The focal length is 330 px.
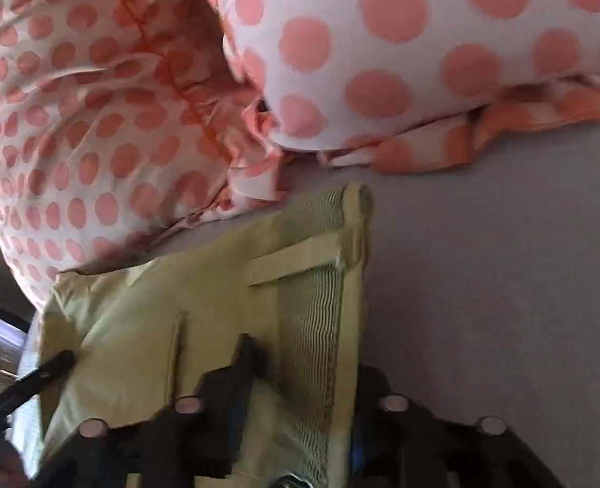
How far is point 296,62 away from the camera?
13.6cm

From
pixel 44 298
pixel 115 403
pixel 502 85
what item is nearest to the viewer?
pixel 502 85

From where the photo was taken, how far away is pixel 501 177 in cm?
12.1

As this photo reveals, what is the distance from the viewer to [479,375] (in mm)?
88

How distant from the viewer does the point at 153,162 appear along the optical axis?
22.9 cm

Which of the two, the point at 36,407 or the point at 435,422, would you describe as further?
the point at 36,407

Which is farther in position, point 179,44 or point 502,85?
point 179,44

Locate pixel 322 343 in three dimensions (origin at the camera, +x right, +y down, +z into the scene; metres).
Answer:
(0.007, 0.032, 0.101)

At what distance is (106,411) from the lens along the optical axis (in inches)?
5.97

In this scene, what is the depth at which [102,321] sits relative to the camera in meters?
0.198

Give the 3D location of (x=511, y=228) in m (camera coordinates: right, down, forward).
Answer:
(0.082, -0.007, 0.108)

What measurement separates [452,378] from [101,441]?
0.106 m

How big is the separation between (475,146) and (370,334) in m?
0.098

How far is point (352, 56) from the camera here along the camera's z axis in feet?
0.401

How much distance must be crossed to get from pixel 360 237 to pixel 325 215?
2.2 centimetres

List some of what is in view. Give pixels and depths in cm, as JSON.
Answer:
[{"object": "ribbed waistband", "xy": [316, 298], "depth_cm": 10.9}]

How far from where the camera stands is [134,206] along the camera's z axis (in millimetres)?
233

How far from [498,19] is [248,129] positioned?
6.90 inches
